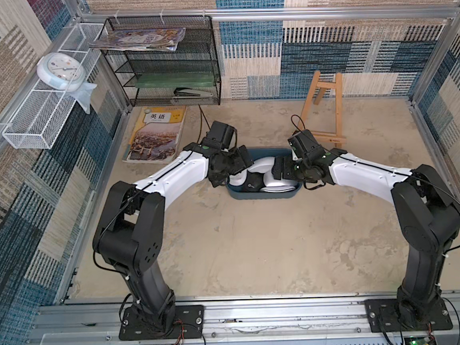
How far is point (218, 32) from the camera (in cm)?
102.9
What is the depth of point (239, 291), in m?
0.796
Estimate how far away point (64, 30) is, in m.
0.881
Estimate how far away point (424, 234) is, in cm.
49.2
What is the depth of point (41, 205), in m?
0.787
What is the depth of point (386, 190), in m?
0.548
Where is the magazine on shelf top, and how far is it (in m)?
(132, 39), 0.884 m
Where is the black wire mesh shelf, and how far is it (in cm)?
(180, 76), 113.2 cm
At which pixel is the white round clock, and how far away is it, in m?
(64, 72), 0.764 m
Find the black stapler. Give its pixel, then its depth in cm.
(180, 91), 112.0 cm
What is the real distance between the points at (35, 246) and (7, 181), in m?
0.195
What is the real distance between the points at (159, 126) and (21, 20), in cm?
52.3
